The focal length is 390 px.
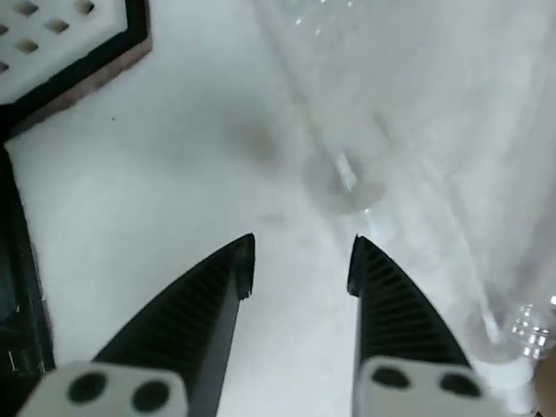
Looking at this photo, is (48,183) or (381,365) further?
(48,183)

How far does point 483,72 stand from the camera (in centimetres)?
17.0

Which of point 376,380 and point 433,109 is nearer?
point 376,380

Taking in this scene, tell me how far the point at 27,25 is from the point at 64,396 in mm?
140

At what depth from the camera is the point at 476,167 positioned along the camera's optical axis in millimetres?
179

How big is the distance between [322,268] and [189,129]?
90 millimetres

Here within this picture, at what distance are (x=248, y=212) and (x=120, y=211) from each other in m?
0.058

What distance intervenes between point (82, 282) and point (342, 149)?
0.137 metres

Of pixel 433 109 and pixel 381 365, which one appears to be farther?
pixel 433 109

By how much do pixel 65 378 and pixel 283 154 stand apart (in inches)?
4.98

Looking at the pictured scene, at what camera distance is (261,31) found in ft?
0.547

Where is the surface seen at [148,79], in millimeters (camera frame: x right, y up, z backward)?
(-60, 56, -170)

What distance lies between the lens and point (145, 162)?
0.177m

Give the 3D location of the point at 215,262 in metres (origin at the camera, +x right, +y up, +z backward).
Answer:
(-0.022, -0.017, -0.120)

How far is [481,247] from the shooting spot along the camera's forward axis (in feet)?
0.613

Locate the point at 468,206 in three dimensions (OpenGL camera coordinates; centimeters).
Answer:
(8.4, 0.1, -18.3)

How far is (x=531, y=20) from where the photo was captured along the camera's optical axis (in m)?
0.166

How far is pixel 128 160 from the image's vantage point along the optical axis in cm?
17.6

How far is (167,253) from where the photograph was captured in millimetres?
186

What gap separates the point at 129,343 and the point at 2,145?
136 millimetres

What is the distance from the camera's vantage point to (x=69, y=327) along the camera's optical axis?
0.621 ft
